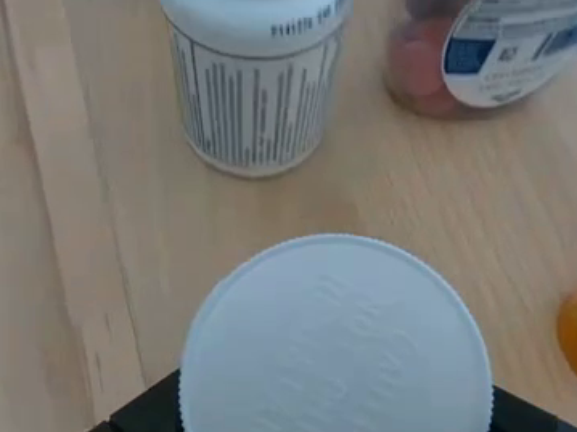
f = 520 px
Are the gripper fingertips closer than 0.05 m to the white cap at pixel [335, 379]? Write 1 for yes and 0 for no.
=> 1
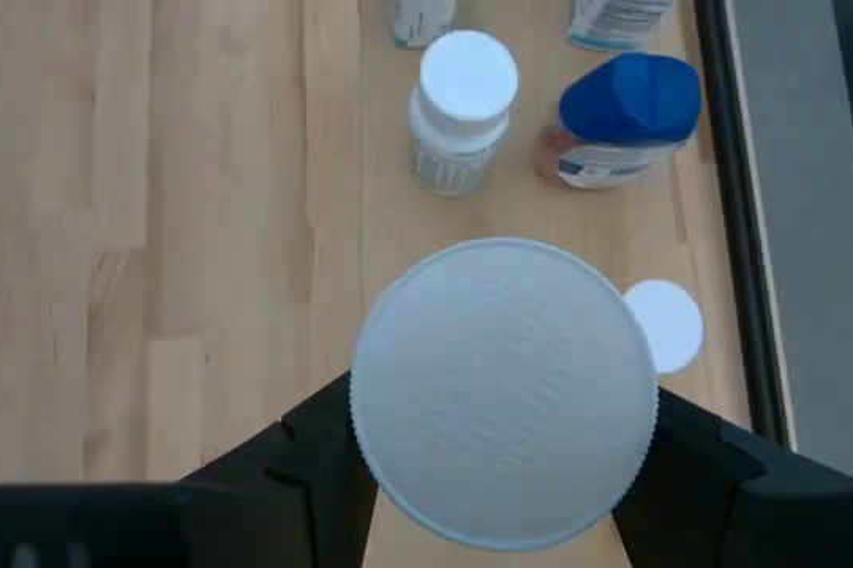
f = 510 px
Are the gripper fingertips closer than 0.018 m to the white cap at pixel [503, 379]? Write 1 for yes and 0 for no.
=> 0
